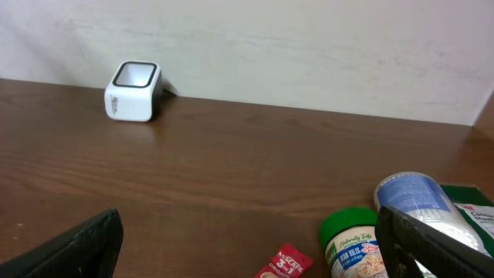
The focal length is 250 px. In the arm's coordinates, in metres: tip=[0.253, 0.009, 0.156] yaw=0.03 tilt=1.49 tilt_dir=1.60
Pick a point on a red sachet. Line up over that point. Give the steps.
Red sachet: pixel (290, 262)
Spot straight below the gripper: below the image
Offset right in the image ~ 0.056 m
Offset up in the image ~ 0.095 m
Image right, in the arm's axes = (cos(yaw), sin(yaw)) = (cos(0.03), sin(0.03)) = (1.000, 0.030)
Image up, in the arm's axes = (-sin(yaw), cos(yaw)) = (-0.030, 1.000)
Move = offset right * image right + offset up * image up = 0.056 * (1.000, 0.030) + 0.095 * (-0.030, 1.000) = (0.053, 0.097) m
Goal = tip + move = (0.253, 0.009) + (0.053, 0.097) = (0.306, 0.106) m
Length of the move = sqrt(0.053**2 + 0.097**2) = 0.111 m
Lined up before moving (within 0.02 m)? 0.111 >= 0.02, so no
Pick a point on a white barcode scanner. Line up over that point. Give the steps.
White barcode scanner: pixel (134, 89)
Spot straight below the gripper: below the image
Offset right in the image ~ -0.203 m
Offset up in the image ~ 0.381 m
Image right, in the arm's axes = (cos(yaw), sin(yaw)) = (cos(0.03), sin(0.03)) = (1.000, 0.030)
Image up, in the arm's axes = (-sin(yaw), cos(yaw)) = (-0.030, 1.000)
Move = offset right * image right + offset up * image up = -0.203 * (1.000, 0.030) + 0.381 * (-0.030, 1.000) = (-0.214, 0.375) m
Goal = tip + move = (0.253, 0.009) + (-0.214, 0.375) = (0.039, 0.384) m
Length of the move = sqrt((-0.214)**2 + 0.375**2) = 0.432 m
Lined up before moving (within 0.02 m)? 0.432 >= 0.02, so no
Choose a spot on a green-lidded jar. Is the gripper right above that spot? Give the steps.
Green-lidded jar: pixel (347, 235)
Spot straight below the gripper: below the image
Offset right in the image ~ 0.100 m
Offset up in the image ~ 0.090 m
Image right, in the arm's axes = (cos(yaw), sin(yaw)) = (cos(0.03), sin(0.03)) = (1.000, 0.030)
Image up, in the arm's axes = (-sin(yaw), cos(yaw)) = (-0.030, 1.000)
Move = offset right * image right + offset up * image up = 0.100 * (1.000, 0.030) + 0.090 * (-0.030, 1.000) = (0.097, 0.093) m
Goal = tip + move = (0.253, 0.009) + (0.097, 0.093) = (0.350, 0.102) m
Length of the move = sqrt(0.097**2 + 0.093**2) = 0.134 m
Lined up (within 0.02 m)? 0.134 >= 0.02, so no
